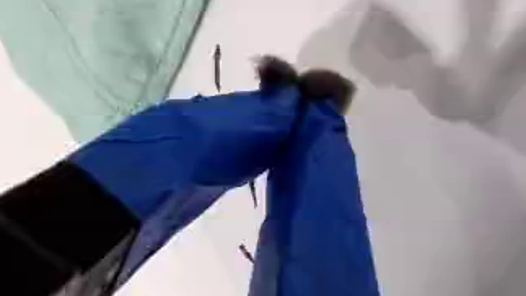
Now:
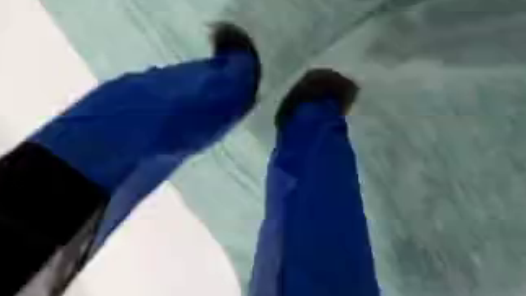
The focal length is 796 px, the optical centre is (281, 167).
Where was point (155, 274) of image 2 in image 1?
out of view
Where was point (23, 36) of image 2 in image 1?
out of view
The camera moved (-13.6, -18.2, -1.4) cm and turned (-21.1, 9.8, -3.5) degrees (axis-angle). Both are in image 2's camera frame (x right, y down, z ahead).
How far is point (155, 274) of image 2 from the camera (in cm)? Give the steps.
In image 1: out of view, so can't triangulate
Estimated depth ≈ 26.2 cm
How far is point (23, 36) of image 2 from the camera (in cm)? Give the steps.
In image 1: out of view, so can't triangulate
Estimated depth ≈ 25.2 cm
